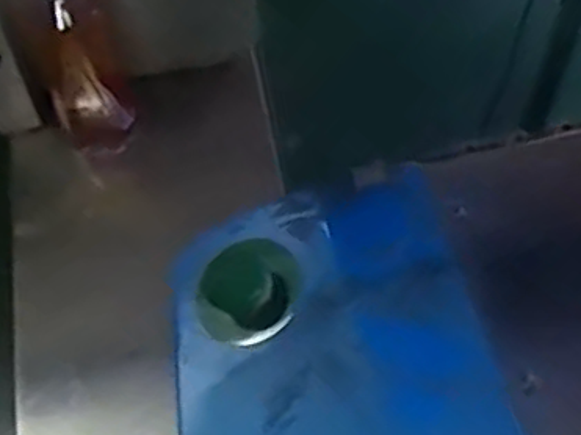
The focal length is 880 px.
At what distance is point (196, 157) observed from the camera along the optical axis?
848 millimetres

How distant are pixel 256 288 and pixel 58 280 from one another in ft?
2.139

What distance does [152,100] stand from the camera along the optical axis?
0.835m

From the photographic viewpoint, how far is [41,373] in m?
1.263

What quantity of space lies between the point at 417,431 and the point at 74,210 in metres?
0.555

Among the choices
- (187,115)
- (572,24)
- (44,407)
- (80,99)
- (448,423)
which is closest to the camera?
(448,423)

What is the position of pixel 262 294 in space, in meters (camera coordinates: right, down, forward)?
(-0.014, 0.040, 0.453)

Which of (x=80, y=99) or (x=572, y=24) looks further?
(x=572, y=24)

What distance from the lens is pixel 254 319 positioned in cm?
45.3

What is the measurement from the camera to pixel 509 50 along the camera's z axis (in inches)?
40.67

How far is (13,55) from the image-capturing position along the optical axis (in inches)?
28.27

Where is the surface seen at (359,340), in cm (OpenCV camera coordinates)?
(3.4, 6.1, 43.7)

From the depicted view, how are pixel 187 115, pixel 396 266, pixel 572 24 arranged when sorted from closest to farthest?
pixel 396 266 < pixel 187 115 < pixel 572 24

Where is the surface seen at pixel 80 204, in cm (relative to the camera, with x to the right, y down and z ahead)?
(-20.7, -1.3, 88.3)

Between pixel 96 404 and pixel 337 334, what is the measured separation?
39.84 inches

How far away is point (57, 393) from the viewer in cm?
132.6

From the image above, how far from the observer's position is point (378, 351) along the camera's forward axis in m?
0.434

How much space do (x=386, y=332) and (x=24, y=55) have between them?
0.421m

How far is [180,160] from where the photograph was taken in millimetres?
850

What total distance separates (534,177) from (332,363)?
0.153m

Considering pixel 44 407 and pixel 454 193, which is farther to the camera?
pixel 44 407

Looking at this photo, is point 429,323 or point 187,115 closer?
point 429,323

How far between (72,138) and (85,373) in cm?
58.2
